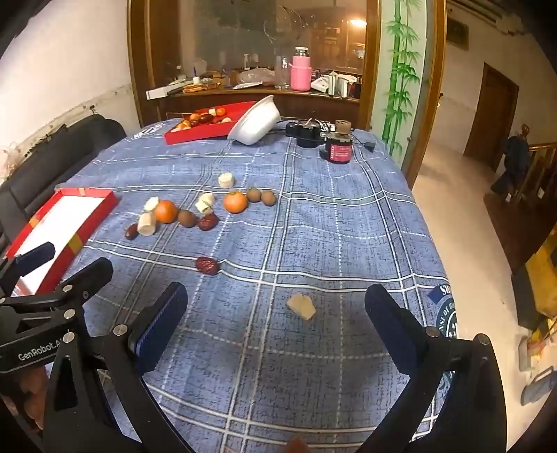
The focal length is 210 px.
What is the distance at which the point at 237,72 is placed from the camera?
2.827 feet

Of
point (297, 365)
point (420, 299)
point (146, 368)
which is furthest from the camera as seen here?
point (420, 299)

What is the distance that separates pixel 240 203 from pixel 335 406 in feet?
0.860

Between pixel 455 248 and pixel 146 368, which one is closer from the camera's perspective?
pixel 146 368

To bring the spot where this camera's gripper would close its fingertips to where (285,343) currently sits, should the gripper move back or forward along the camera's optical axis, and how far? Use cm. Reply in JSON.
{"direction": "forward", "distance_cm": 4.1}

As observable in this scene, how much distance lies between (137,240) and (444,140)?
3.472 meters

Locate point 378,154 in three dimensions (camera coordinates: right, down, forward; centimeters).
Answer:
(24.8, -17.4, 44.9)

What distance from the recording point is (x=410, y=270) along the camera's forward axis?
20.5cm

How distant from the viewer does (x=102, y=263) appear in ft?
0.350

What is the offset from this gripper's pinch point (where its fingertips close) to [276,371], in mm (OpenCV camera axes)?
(0, 84, 21)

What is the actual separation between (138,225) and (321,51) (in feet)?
3.101

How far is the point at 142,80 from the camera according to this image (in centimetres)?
101.2

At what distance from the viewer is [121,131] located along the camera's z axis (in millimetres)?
1088

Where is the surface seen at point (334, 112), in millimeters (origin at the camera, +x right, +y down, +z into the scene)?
(219, -431, 698)

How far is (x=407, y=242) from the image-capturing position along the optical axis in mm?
233

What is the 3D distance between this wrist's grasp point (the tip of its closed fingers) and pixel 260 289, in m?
0.089

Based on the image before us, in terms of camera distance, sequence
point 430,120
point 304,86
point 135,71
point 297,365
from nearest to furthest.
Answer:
point 297,365, point 430,120, point 304,86, point 135,71

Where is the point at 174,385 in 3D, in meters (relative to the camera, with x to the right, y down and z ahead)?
(-0.087, 0.136, 0.132)

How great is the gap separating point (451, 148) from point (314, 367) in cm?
354.3

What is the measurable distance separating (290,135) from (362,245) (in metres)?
0.365

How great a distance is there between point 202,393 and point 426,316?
22.0cm

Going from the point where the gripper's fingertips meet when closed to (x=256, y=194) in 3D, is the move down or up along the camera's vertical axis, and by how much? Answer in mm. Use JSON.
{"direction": "up", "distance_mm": 84}

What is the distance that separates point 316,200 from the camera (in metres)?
0.321

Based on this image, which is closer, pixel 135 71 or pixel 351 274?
pixel 351 274

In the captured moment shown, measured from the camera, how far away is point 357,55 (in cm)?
61.9

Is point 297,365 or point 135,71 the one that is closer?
point 297,365

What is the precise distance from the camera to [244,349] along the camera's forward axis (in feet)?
0.541
